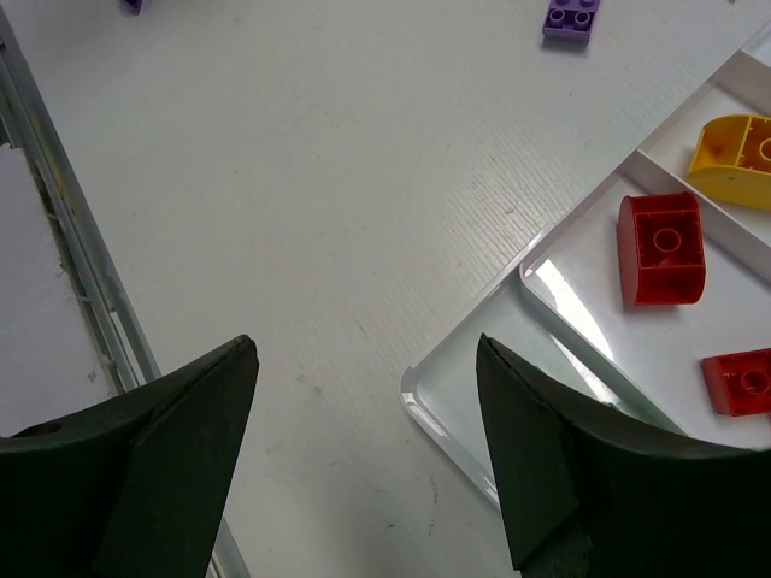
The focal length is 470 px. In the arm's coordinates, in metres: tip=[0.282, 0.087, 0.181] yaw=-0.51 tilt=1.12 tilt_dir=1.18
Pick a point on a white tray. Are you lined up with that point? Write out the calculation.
White tray: pixel (440, 384)
Spot straight below the gripper: (438, 375)
Offset right in the picture ≈ 0.001 m
Offset up in the picture ≈ -0.005 m
Picture right, in the arm's axes = (cos(yaw), sin(yaw)) = (cos(-0.51), sin(-0.51)) = (0.873, -0.488)
Picture up, in the arm's axes = (-sin(yaw), cos(yaw)) = (0.488, 0.873)
Move = offset right * picture right + offset up * picture up = 0.001 * (0.873, -0.488) + (-0.005) * (0.488, 0.873) = (-0.002, -0.005) m
Goal = tip + move = (0.282, 0.087) + (-0.002, -0.005) = (0.280, 0.082) m
Length of the move = sqrt((-0.002)^2 + (-0.005)^2) = 0.005 m
Lined up (within 0.02 m)? 0.005 < 0.02, so yes
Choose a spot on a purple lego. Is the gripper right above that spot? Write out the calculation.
Purple lego: pixel (569, 17)
Spot straight below the gripper: (438, 375)
Offset right in the picture ≈ 0.096 m
Offset up in the picture ≈ 0.237 m
Picture right, in the arm's axes = (cos(yaw), sin(yaw)) = (cos(-0.51), sin(-0.51)) = (0.873, -0.488)
Picture up, in the arm's axes = (-sin(yaw), cos(yaw)) = (0.488, 0.873)
Move = offset right * picture right + offset up * picture up = 0.096 * (0.873, -0.488) + 0.237 * (0.488, 0.873) = (0.199, 0.160) m
Goal = tip + move = (0.282, 0.087) + (0.199, 0.160) = (0.481, 0.247) m
Length of the move = sqrt(0.199^2 + 0.160^2) = 0.255 m
Lined up (within 0.02 m)? 0.255 >= 0.02, so no
